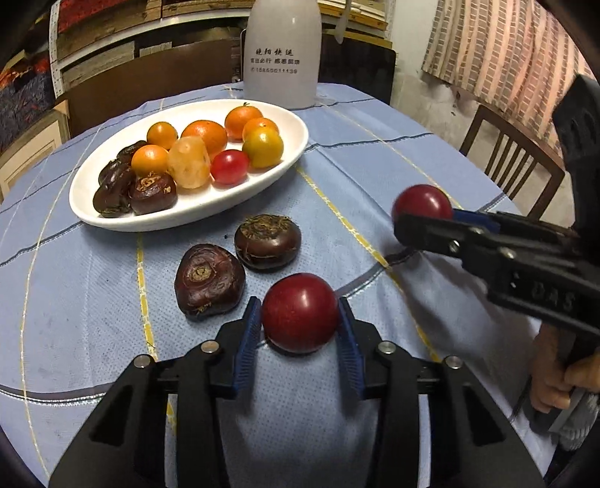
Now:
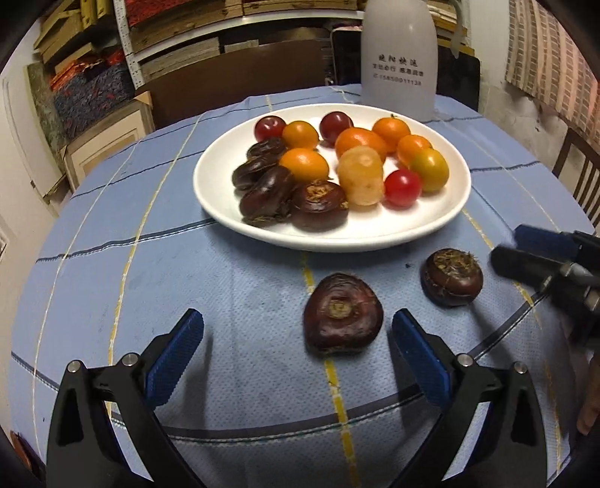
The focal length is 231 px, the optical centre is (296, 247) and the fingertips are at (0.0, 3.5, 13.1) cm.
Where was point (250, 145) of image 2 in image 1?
[122, 148]
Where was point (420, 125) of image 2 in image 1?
[278, 110]
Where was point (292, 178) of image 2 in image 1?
[130, 173]
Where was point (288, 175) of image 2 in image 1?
[126, 170]
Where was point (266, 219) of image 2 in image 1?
[112, 211]
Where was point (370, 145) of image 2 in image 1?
[205, 134]
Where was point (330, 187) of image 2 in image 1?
[159, 176]
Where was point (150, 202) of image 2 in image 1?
[50, 210]
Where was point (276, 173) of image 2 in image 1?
[118, 170]
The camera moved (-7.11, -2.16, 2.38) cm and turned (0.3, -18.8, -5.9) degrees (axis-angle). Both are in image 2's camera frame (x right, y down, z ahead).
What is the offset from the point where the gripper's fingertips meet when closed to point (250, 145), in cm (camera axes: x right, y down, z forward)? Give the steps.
Match in image 1: (122, 148)
Lens distortion: too large to triangulate
Estimated depth ≈ 25.0 cm
Right of the camera ≈ -5.4 cm
Down from the camera ≈ -12.0 cm
Offset = (right, down, depth) − fingertips = (-5.4, -12.0, 25.0) − (0.0, 3.5, 13.1) = (-5.4, -15.5, 11.9) cm
Between the fingers? no
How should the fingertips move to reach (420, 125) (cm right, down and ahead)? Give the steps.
Match in image 1: (278, 110)
Lens distortion: too large to triangulate
Estimated depth ≈ 21.9 cm
Right of the camera ≈ 14.9 cm
Down from the camera ≈ -14.5 cm
Offset = (right, down, depth) − fingertips = (14.9, -14.5, 21.9) − (0.0, 3.5, 13.1) = (14.9, -18.0, 8.8) cm
Between the fingers? no
